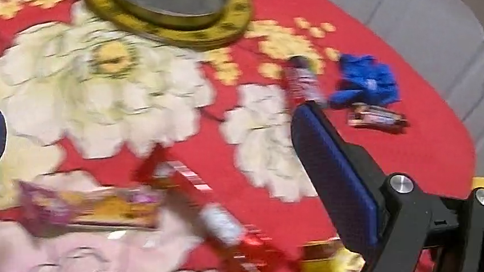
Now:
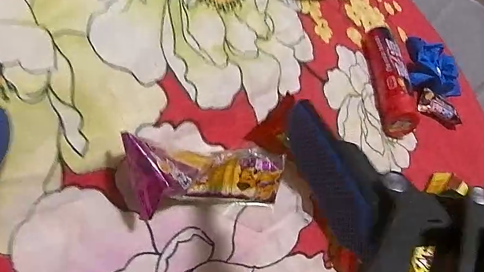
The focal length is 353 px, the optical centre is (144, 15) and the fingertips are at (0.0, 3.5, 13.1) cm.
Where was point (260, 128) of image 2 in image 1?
[141, 170]
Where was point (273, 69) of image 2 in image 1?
[161, 120]
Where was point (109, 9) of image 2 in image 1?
[17, 92]
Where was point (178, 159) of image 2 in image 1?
[64, 197]
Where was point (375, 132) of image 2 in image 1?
[282, 158]
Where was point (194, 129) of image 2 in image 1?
[84, 174]
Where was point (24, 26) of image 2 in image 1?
out of view
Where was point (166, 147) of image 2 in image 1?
[57, 190]
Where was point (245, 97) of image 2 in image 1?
[132, 146]
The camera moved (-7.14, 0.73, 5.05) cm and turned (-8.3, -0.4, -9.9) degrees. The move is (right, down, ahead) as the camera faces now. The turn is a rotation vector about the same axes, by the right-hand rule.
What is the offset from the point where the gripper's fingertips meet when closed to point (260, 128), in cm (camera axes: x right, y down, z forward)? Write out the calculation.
In image 1: (141, 170)
Lens distortion: too large to triangulate
Estimated depth ≈ 16.5 cm
Right of the camera ≈ 5.9 cm
Down from the camera ≈ 5.7 cm
Offset = (right, down, depth) - fingertips = (5.9, 5.7, 16.5) - (0.0, 3.5, 13.1) = (5.9, 2.2, 3.4) cm
Would closing now pinch that exact spot? no
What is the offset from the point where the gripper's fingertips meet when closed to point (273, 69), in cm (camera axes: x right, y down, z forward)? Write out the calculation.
In image 1: (161, 120)
Lens distortion: small
Corrected for the turn = (161, 120) rotated by (8.3, 0.4, 9.9) degrees = (149, 68)
Parallax in x = 149 - 273 = -124 px
Pixels from centre = 149 - 144 = 5 px
Depth = (focal length × move right - pixels from centre × move ahead) / parallax = (353 × (-7.14) - 5 × 5.05) / (-124) = (-2520.42 - 25.25) / (-124) = -2545.67 / (-124) = 20.5 cm
Right of the camera ≈ 7.9 cm
Down from the camera ≈ 3.4 cm
Offset = (right, down, depth) - fingertips = (7.9, 3.4, 20.5) - (0.0, 3.5, 13.1) = (7.9, -0.1, 7.4) cm
Would closing now pinch that exact spot? no
